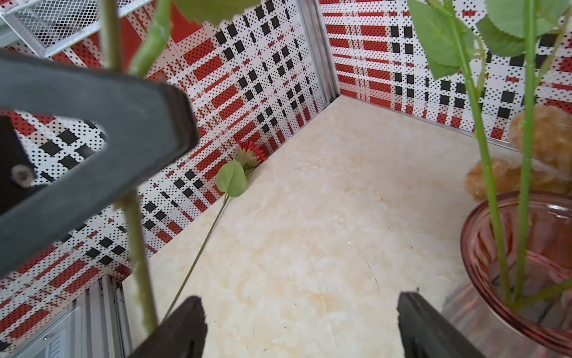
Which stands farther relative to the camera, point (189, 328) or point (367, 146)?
point (367, 146)

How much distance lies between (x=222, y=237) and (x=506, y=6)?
20.99 inches

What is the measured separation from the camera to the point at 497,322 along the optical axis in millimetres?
186

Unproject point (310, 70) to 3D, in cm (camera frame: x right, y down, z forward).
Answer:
(7.5, -29.6, 71.3)

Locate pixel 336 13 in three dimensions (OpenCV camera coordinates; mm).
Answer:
(123, -371, 584)

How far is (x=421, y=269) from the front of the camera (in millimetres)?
364

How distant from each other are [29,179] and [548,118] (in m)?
0.467

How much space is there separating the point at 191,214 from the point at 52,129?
322 millimetres

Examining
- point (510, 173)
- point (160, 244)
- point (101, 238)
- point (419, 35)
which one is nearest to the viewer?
point (419, 35)

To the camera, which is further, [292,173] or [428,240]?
[292,173]

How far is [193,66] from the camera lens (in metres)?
0.534

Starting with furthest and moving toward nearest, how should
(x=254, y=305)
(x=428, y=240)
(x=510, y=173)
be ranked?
(x=254, y=305) → (x=428, y=240) → (x=510, y=173)

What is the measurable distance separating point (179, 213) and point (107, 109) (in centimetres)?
64.7

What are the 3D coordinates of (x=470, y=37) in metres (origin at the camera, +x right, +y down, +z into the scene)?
(0.123, -0.087, 0.156)

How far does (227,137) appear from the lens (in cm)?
64.8

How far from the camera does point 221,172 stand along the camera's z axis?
0.597 metres

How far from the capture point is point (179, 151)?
62 millimetres

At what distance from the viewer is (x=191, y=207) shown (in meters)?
0.669

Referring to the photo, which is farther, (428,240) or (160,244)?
(160,244)

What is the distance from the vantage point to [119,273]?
0.630 meters

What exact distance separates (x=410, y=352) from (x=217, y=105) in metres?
0.593

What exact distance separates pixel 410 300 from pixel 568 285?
0.169 metres

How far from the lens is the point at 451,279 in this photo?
342 mm
